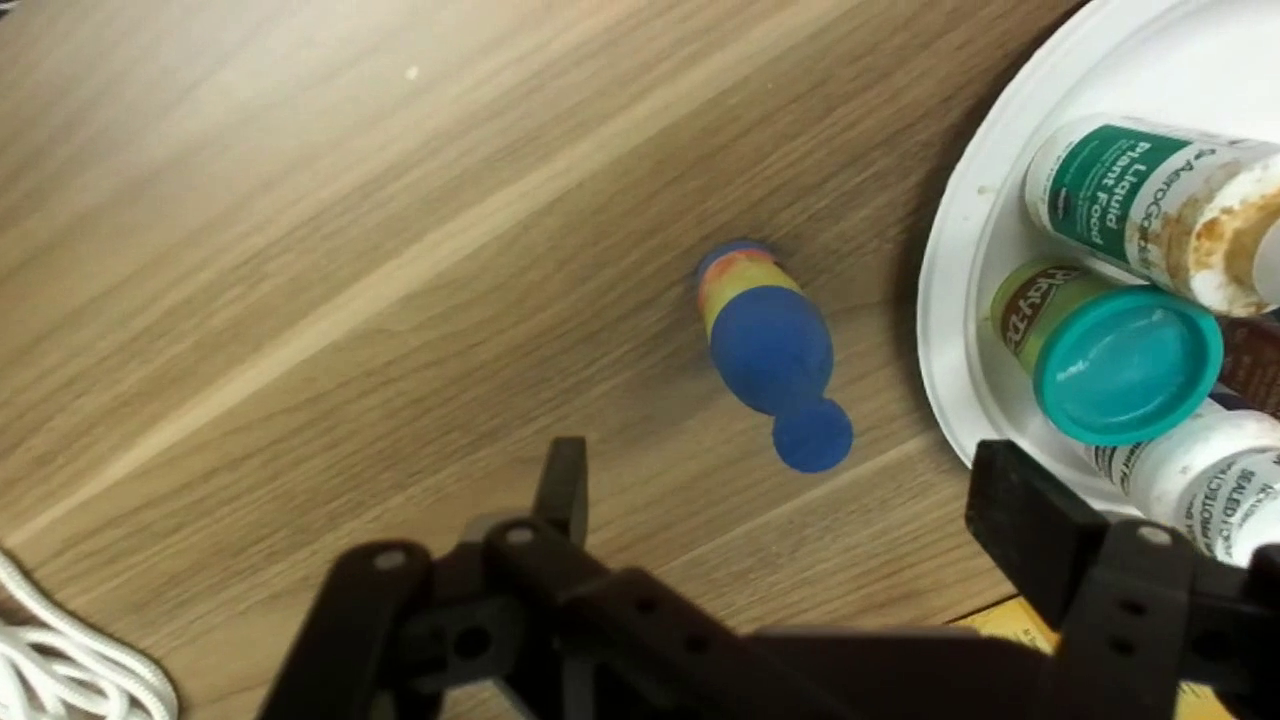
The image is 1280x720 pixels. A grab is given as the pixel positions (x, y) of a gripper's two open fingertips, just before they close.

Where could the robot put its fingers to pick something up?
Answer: [[689, 428], [854, 295]]

